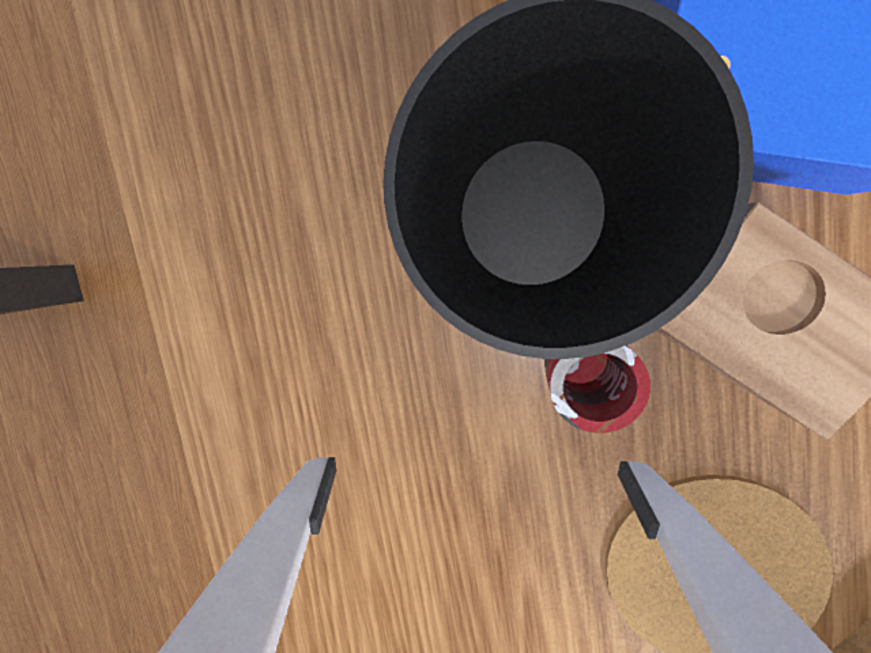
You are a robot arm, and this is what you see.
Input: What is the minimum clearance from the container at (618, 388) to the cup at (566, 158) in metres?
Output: 0.013
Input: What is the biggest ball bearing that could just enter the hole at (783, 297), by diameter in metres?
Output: 0.023
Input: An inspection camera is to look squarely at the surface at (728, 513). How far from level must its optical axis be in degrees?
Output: 90
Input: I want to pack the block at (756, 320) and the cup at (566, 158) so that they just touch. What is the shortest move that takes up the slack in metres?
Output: 0.016
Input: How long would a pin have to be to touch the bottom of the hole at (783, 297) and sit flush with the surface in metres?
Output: 0.004
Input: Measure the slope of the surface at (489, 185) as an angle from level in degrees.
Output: 0
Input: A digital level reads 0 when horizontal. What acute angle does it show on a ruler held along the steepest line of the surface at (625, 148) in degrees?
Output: 86
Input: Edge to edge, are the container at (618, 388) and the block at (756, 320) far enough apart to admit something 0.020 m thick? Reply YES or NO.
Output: NO.
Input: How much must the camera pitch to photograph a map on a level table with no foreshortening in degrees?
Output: 13
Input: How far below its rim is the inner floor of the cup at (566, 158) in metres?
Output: 0.102
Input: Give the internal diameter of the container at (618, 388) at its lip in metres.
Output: 0.025
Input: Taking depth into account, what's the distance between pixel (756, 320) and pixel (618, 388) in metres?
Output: 0.053
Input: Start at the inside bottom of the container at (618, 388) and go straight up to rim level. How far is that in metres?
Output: 0.044
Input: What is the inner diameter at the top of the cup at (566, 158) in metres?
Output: 0.070
